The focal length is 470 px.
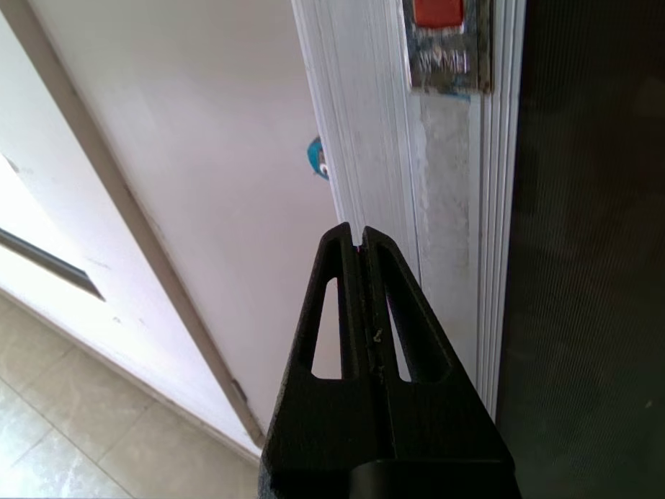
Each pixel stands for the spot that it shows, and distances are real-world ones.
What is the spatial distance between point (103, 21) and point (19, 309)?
224.7 centimetres

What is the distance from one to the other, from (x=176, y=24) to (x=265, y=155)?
15.9 cm

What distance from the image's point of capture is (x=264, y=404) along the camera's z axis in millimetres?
1142

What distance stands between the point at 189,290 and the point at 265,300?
0.247 m

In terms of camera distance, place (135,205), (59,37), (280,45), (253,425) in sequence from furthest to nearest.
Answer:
1. (253,425)
2. (135,205)
3. (59,37)
4. (280,45)

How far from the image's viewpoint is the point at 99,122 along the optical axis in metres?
0.700

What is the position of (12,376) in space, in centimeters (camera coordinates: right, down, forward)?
(-138.9, 55.2, 194.5)

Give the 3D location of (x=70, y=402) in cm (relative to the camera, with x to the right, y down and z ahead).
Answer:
(-103.9, 60.7, 178.9)

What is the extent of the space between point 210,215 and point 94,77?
24.6cm

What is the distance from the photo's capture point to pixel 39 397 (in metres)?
1.830

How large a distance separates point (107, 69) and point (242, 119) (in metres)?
0.233

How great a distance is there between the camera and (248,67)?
45.1cm

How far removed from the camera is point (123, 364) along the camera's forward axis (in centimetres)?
172.1

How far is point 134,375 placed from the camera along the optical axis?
174.2 cm

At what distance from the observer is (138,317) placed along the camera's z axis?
116.1cm

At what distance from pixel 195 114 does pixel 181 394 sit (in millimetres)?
1153

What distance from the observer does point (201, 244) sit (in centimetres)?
76.8

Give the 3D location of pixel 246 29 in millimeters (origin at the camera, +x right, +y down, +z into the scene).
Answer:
(-79, -201, 421)

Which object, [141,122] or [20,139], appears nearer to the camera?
[141,122]

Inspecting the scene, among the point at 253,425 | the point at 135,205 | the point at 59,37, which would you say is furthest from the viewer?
the point at 253,425

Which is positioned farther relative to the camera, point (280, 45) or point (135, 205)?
point (135, 205)

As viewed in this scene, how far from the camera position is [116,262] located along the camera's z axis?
989 millimetres

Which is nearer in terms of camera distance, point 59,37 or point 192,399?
point 59,37
